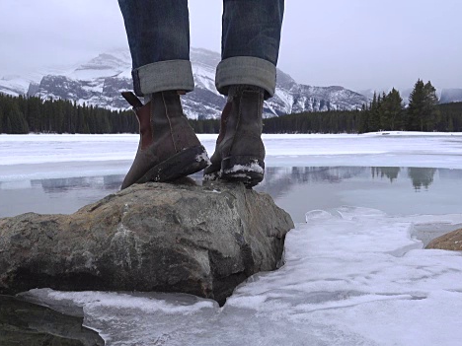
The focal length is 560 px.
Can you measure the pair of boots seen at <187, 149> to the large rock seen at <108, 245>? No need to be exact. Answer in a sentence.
A straight line from the pair of boots seen at <187, 149> to the large rock seen at <108, 245> would be 0.25 m long.
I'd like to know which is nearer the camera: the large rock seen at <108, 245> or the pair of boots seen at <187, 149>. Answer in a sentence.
In the depth comparison of the large rock seen at <108, 245> and the pair of boots seen at <187, 149>, the closer one is the large rock.
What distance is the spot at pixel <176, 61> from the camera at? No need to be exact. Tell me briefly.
The spot at pixel <176, 61> sits 0.97 m from the camera.
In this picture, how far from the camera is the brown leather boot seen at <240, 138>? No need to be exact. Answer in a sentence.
Along the camera's viewing axis, the brown leather boot seen at <240, 138> is 1.03 m out.
